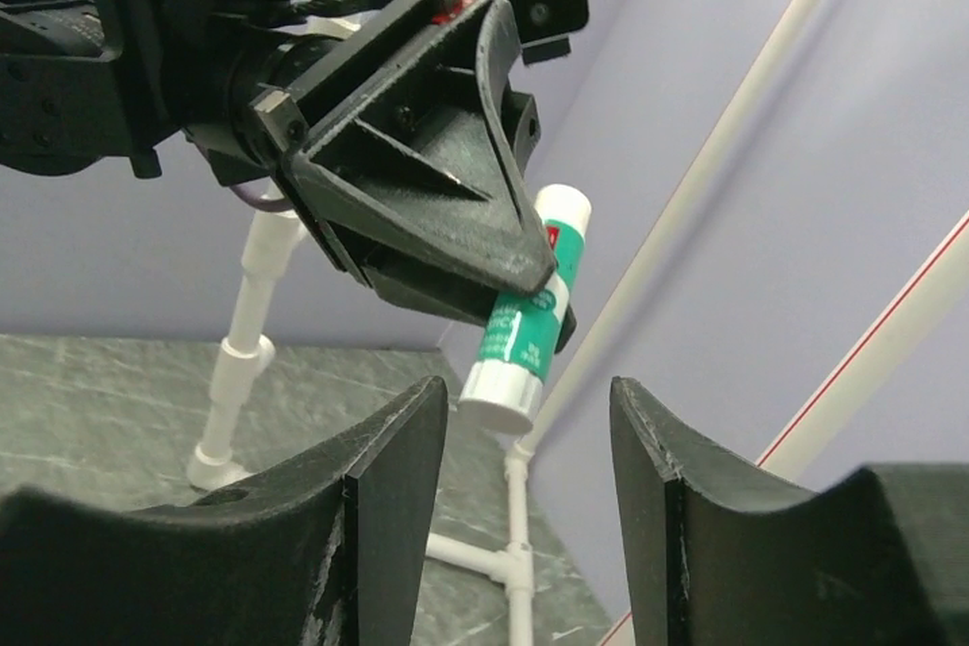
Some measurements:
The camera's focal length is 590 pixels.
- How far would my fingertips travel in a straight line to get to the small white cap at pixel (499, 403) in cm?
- 1.1 centimeters.
